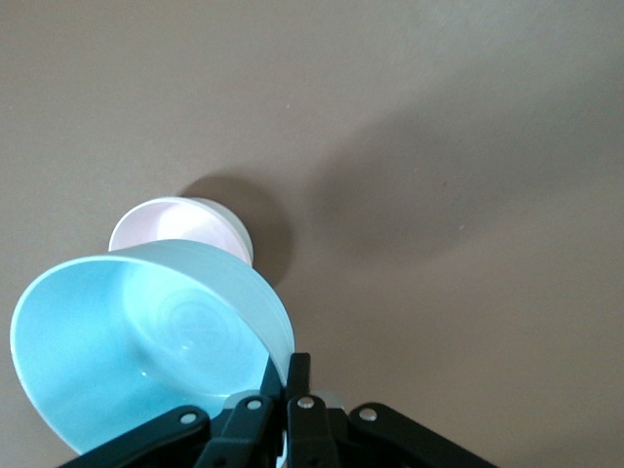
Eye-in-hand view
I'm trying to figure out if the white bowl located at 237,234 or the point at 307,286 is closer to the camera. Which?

Going with the white bowl located at 237,234.

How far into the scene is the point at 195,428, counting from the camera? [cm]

The point at 195,428 sits about 10.5 centimeters away.

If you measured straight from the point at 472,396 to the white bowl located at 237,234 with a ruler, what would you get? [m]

The distance is about 0.275 meters.

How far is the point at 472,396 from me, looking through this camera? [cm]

The depth is 36.6 centimeters.

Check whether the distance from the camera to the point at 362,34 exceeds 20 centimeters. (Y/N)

Y

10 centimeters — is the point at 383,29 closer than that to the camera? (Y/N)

N

